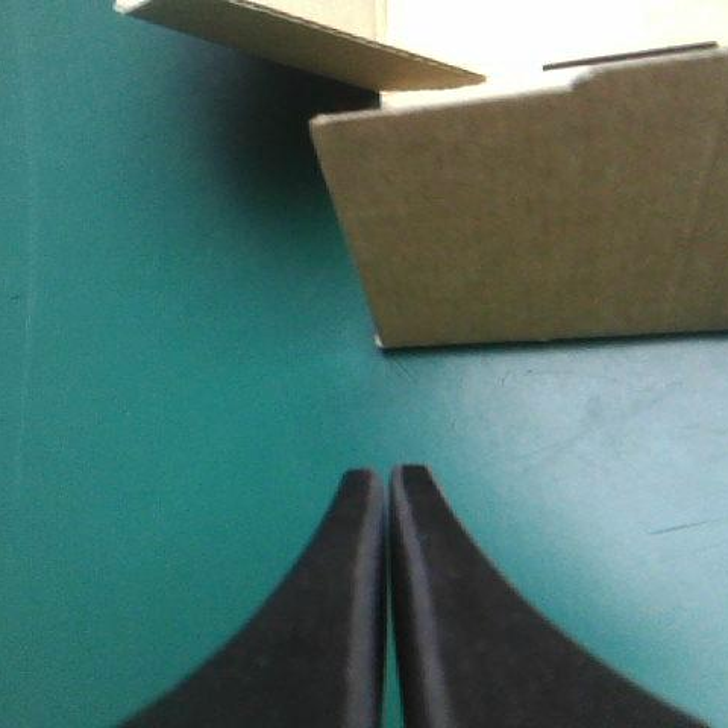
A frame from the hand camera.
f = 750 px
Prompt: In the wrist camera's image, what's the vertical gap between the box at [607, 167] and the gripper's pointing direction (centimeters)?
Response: 4.6 up

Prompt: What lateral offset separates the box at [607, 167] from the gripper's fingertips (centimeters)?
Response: 5.0 right

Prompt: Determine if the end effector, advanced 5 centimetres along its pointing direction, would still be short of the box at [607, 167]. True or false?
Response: True

